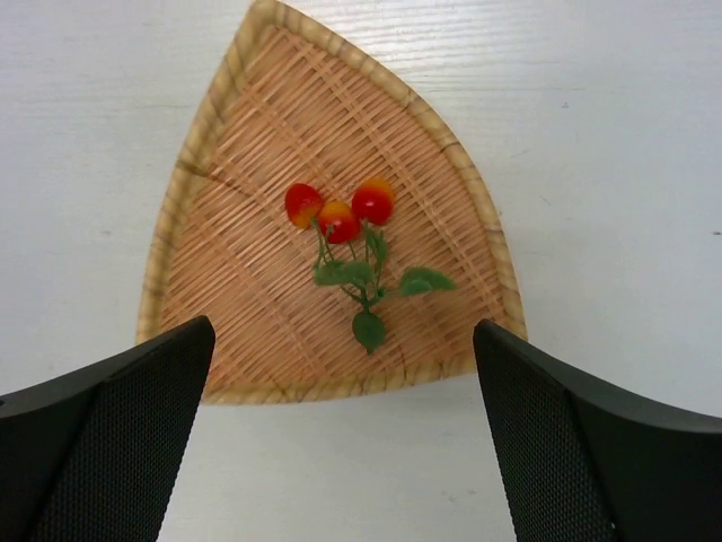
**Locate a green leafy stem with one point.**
<367, 282>

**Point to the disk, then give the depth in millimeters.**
I can't see the disk here.

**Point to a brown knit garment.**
I'd need a view that shows the brown knit garment, and this one doesn't.

